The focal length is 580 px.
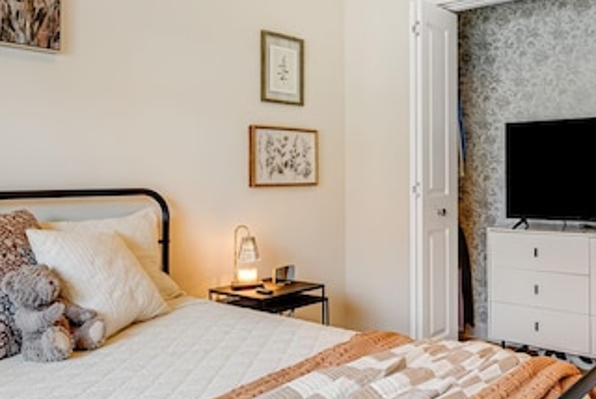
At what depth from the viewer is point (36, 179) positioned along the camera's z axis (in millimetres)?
2519

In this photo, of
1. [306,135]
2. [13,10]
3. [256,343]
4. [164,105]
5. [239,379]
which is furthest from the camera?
[306,135]

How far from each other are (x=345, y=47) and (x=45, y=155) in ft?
6.58

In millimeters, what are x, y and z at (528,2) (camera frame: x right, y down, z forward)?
(1534, -1314, 3651)

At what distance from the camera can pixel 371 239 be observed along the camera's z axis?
372cm

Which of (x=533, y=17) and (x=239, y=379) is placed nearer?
(x=239, y=379)

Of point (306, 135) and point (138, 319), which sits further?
point (306, 135)

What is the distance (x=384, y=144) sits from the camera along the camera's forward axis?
143 inches

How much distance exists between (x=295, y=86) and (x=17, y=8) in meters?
1.49

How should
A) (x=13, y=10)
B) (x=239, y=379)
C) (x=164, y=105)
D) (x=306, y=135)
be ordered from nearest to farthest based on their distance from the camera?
(x=239, y=379) → (x=13, y=10) → (x=164, y=105) → (x=306, y=135)

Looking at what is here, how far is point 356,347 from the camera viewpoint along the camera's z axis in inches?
66.4

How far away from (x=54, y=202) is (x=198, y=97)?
33.7 inches

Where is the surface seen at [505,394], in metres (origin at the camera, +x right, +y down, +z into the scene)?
(0.47, 0.44, 1.27)

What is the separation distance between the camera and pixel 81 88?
2.64 metres

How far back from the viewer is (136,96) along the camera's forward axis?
2.82m

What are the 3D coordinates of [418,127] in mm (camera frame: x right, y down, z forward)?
(685, -406, 3206)

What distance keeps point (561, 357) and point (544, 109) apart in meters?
1.58

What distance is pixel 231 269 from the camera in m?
3.22

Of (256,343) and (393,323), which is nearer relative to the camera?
(256,343)

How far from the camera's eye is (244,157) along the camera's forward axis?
3265 millimetres

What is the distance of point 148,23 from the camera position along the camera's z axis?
285cm

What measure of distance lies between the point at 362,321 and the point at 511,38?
2.16 meters

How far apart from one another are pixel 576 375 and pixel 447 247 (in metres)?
2.12
